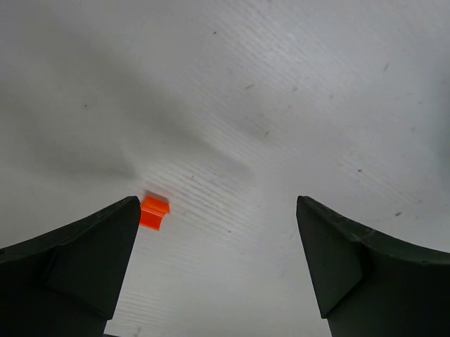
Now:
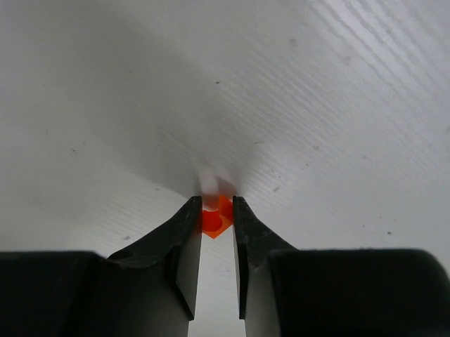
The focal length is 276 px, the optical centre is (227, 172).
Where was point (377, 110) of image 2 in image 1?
[335, 53]
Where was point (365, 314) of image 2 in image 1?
on the gripper
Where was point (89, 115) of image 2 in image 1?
[103, 67]
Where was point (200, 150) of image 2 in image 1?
[201, 98]
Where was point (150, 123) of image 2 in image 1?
[158, 73]
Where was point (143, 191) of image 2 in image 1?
[150, 146]
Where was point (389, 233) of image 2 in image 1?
[359, 170]
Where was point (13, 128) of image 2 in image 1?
[26, 85]
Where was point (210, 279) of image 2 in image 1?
[213, 245]
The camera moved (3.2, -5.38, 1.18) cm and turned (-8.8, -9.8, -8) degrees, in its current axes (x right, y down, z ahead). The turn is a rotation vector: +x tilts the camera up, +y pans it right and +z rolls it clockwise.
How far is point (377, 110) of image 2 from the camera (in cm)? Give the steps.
Match in image 1: (335, 53)
Lens distortion: small
Without the rotation = (335, 53) rotated by (8.8, 9.8, 8) degrees = (429, 7)
Disparity in y = 7 − 110 = -103 px
Pixels from centre = 7 − 172 = -165 px
Depth = (focal length × move down − pixels from centre × move ahead) ÷ disparity = (276 × (-5.38) − (-165) × 1.18) ÷ (-103) = (-1484.88 − (-194.7)) ÷ (-103) = -1290.18 ÷ (-103) = 12.5 cm
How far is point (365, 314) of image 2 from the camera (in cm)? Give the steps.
Match in image 1: it moves with the camera, so can't triangulate
Depth ≈ 2.9 cm
